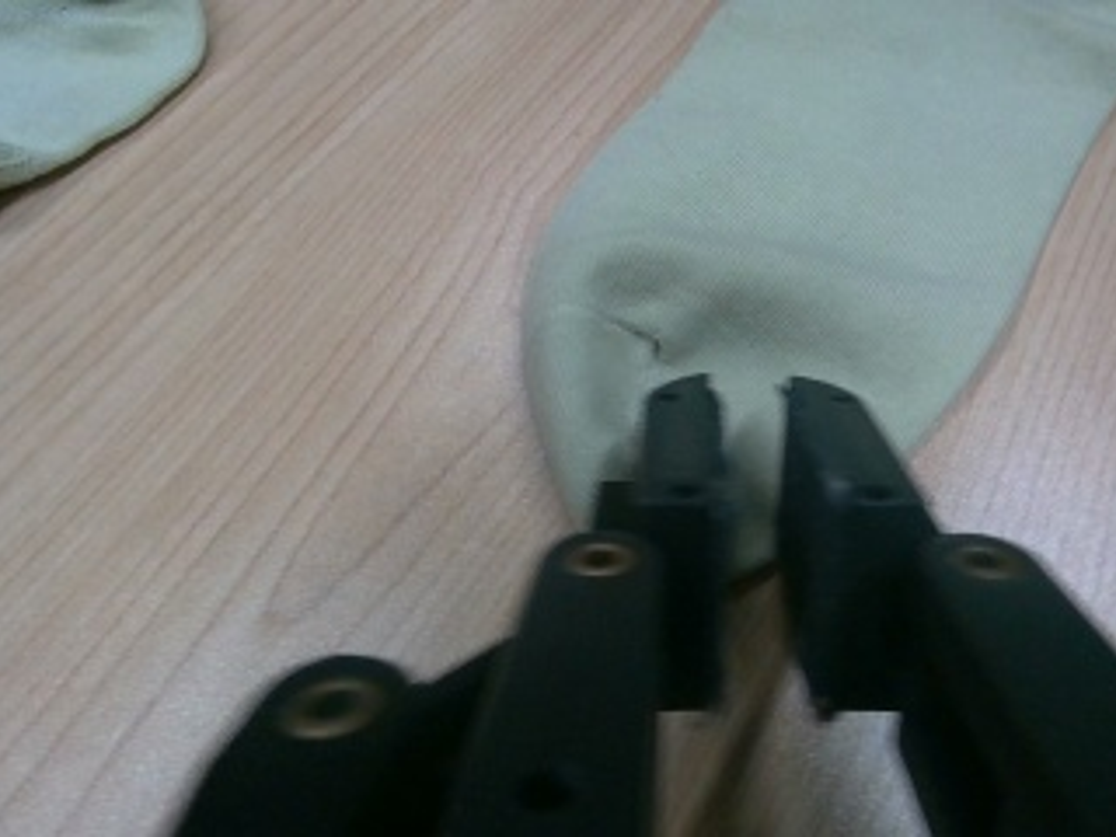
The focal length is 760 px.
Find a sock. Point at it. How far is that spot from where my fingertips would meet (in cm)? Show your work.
Where the fingertips would meet: pixel (745, 462), depth ~ 11.2 cm
Sock: pixel (845, 193), depth ~ 13.6 cm
Forward = object depth - fingertip depth = 13.6 - 11.2 = 2.4 cm
Right of the fingertips ~ 2.0 cm
Down from the fingertips ~ -4.7 cm
Total distance = sqrt(forward**2 + right**2 + down**2) = sqrt(2.4**2 + 2.0**2 + (-4.7)**2) = 5.6 cm
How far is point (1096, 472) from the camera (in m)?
0.115
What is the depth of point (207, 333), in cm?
12.5
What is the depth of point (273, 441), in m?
0.116
